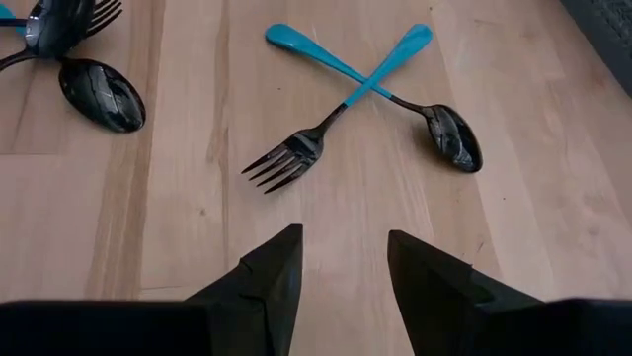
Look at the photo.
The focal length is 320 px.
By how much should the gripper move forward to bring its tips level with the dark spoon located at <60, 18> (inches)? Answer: 4.4 inches forward.
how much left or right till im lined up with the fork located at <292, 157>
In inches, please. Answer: Maybe 1.1 inches left.
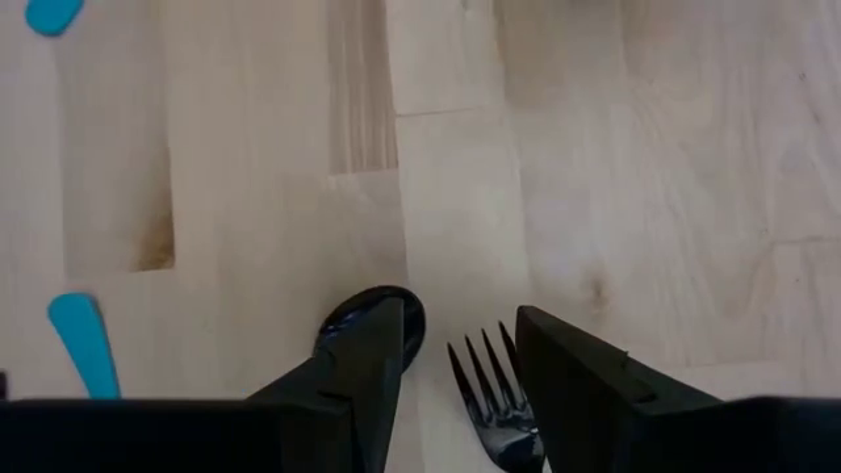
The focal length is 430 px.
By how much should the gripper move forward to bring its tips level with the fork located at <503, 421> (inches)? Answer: 1.2 inches forward.
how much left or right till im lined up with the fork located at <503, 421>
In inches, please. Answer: Maybe 0.8 inches right.
